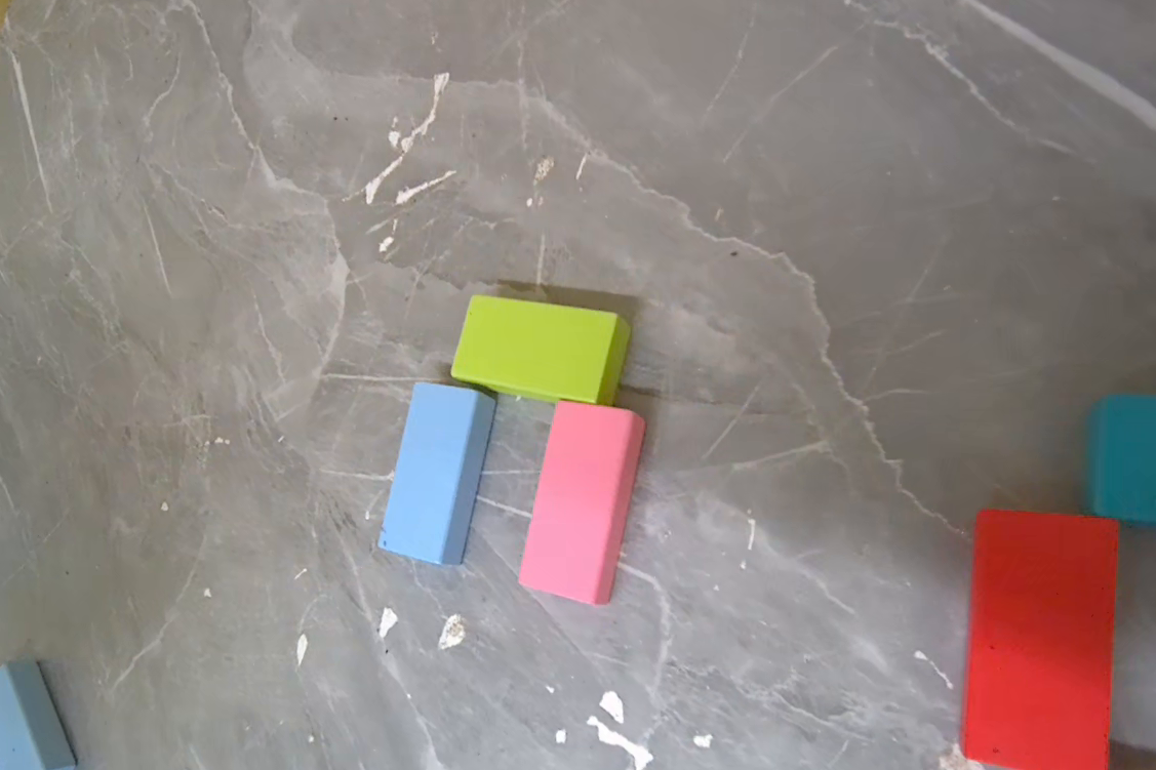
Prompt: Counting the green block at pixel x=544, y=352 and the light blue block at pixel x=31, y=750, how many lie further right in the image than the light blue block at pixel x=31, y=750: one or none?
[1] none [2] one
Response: [2] one

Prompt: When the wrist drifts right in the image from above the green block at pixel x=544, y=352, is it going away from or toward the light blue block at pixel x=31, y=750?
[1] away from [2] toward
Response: [1] away from

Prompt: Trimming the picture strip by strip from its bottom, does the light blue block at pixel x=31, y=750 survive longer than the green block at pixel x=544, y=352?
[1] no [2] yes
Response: [1] no

